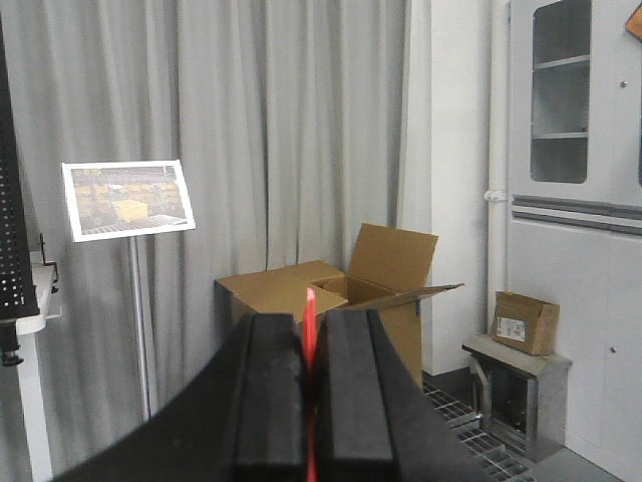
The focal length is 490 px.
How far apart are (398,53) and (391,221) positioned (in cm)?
70.9

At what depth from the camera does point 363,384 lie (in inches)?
3.25

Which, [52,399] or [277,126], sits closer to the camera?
[52,399]

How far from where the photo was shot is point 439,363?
227.2cm

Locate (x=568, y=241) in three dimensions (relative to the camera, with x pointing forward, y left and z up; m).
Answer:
(1.823, -0.952, -0.082)

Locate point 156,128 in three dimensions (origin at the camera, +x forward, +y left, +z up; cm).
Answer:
(170.6, 52.3, 31.4)

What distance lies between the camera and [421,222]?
7.119 ft

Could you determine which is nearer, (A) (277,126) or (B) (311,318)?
(B) (311,318)

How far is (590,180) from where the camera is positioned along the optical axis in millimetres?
1714

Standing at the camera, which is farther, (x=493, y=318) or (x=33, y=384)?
(x=493, y=318)

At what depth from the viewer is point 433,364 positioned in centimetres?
226.1

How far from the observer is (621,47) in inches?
61.60

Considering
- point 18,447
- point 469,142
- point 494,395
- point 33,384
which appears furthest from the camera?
point 469,142

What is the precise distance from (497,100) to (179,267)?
1453 mm

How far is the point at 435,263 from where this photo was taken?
2.200 meters

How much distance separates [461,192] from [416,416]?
7.360 ft

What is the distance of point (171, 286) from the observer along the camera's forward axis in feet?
6.004

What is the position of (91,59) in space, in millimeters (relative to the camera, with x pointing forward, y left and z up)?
(1590, 694, 510)

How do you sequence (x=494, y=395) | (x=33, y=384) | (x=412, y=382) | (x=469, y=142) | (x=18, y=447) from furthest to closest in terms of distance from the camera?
(x=469, y=142) > (x=494, y=395) > (x=18, y=447) > (x=33, y=384) > (x=412, y=382)

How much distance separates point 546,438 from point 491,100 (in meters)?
1.351

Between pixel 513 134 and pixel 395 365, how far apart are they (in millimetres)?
2108

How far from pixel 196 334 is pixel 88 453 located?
0.519 meters

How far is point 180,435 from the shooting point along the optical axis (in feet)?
0.213
